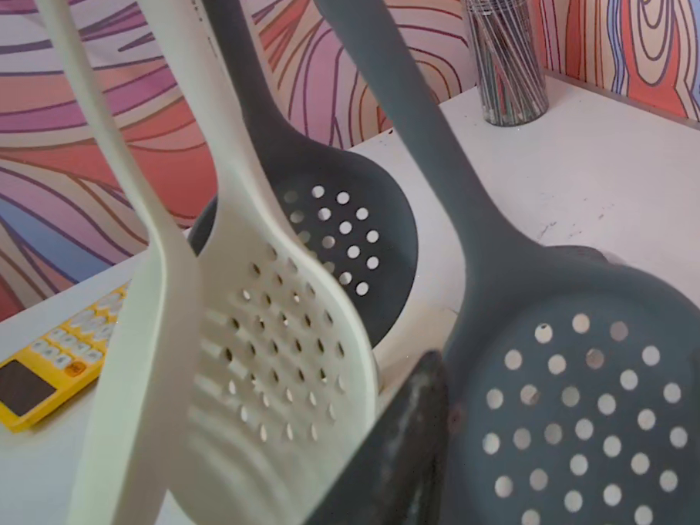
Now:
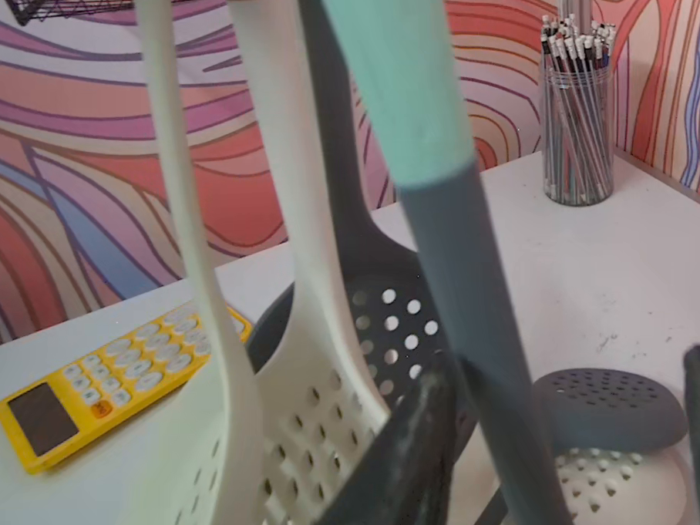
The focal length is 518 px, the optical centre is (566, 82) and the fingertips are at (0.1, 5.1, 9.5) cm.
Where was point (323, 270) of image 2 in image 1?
[238, 155]
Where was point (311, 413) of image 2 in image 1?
[255, 285]
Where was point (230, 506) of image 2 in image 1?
[177, 357]
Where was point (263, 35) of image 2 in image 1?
out of view
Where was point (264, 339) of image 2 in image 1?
[202, 232]
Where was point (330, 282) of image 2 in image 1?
[248, 166]
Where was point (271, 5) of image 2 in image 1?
out of view
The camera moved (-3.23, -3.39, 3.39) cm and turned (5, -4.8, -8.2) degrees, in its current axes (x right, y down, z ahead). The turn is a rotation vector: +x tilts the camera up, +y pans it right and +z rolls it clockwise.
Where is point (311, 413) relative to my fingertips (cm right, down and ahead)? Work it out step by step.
Match in image 1: (255, 285)
Lens distortion: small
With the camera's turn undone = (255, 285) rotated by (-5, 4.8, 8.2) degrees = (274, 284)
Shift in y = 284 - 413 = -129 px
Pixels from centre = 284 - 82 = 202 px
Depth = (focal length · move down - pixels from centre · move ahead) / shift = (518 · (-3.39) - 202 · 3.39) / (-129) = (-1756.02 - 684.78) / (-129) = -2440.8 / (-129) = 18.9 cm
Right of the camera ≈ -9.3 cm
Down from the camera ≈ 11.3 cm
Offset = (right, down, depth) - fingertips = (-9.3, 11.3, 18.9) - (0.1, 5.1, 9.5) = (-9.4, 6.2, 9.4) cm
Is that point where the fingertips would close? no
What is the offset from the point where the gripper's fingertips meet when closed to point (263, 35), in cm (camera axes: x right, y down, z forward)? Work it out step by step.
Match in image 1: out of view, so can't triangulate
Depth ≈ 16.0 cm
Right of the camera ≈ -9.3 cm
Down from the camera ≈ -1.3 cm
Offset = (right, down, depth) - fingertips = (-9.3, -1.3, 16.0) - (0.1, 5.1, 9.5) = (-9.4, -6.4, 6.5) cm
Is that point where the fingertips would close? no
